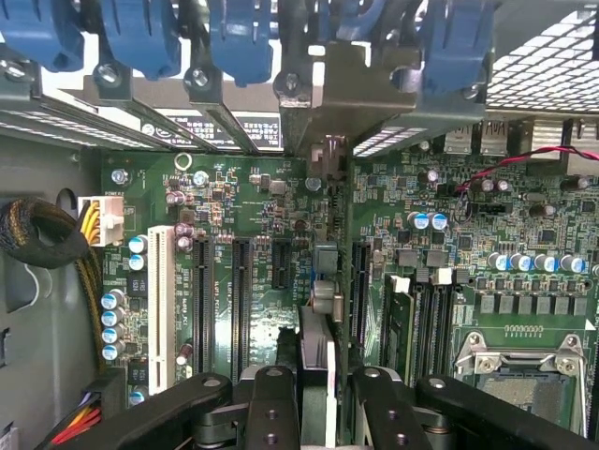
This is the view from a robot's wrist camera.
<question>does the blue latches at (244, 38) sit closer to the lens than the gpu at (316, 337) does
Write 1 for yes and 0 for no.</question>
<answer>1</answer>
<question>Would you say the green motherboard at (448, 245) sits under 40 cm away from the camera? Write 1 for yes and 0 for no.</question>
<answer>1</answer>
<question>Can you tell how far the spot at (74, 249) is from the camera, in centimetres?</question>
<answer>The camera is 14.9 cm from the spot at (74, 249).</answer>
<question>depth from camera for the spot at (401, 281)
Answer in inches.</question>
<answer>I'd say 7.1 in.</answer>
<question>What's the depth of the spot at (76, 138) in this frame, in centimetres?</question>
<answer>I'd say 14.6 cm.</answer>
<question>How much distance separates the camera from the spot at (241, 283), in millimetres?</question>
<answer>Maybe 196 mm.</answer>
